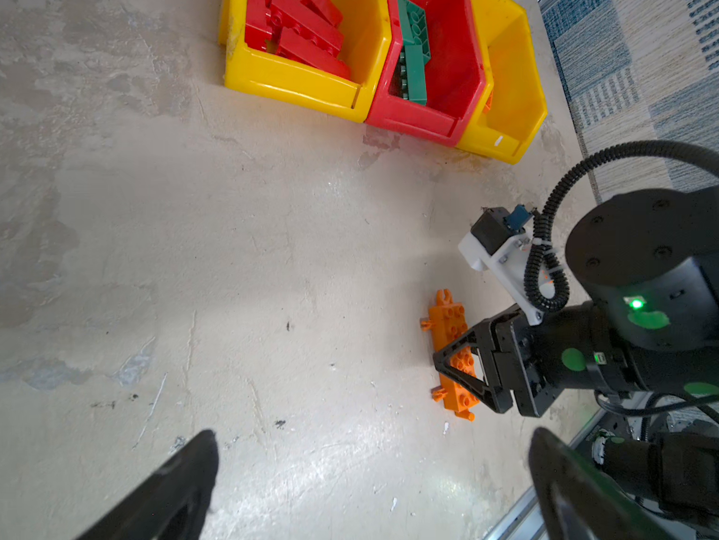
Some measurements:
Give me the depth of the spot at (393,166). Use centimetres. Roughly 33.7 centimetres.
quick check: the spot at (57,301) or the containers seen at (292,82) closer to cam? That's the spot at (57,301).
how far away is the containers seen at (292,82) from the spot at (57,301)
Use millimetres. 203 millimetres
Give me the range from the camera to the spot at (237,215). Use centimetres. About 24.6 centimetres from the camera.
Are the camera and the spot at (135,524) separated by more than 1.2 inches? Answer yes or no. yes
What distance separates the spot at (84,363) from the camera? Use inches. The spot at (84,363) sits about 7.5 inches away.
